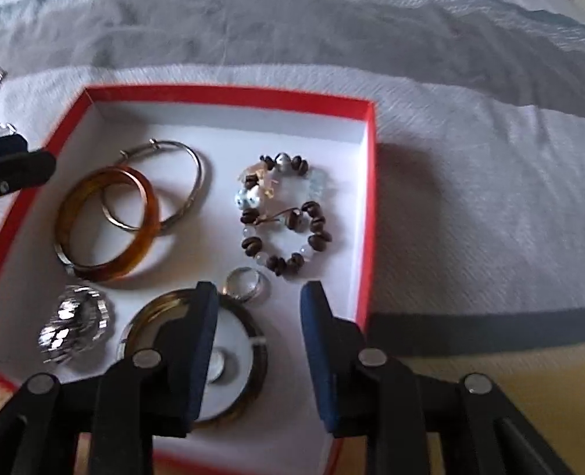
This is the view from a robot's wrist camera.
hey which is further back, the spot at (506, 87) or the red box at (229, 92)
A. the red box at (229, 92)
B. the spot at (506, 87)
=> B. the spot at (506, 87)
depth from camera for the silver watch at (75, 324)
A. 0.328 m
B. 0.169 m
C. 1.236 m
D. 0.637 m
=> B. 0.169 m
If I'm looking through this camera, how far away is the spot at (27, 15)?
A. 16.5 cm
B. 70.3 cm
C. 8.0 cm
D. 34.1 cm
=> D. 34.1 cm
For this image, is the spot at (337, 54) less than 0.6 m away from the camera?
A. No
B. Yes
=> B. Yes
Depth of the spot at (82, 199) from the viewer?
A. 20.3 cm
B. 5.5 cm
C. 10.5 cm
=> A. 20.3 cm
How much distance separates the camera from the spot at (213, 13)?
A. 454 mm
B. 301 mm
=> B. 301 mm
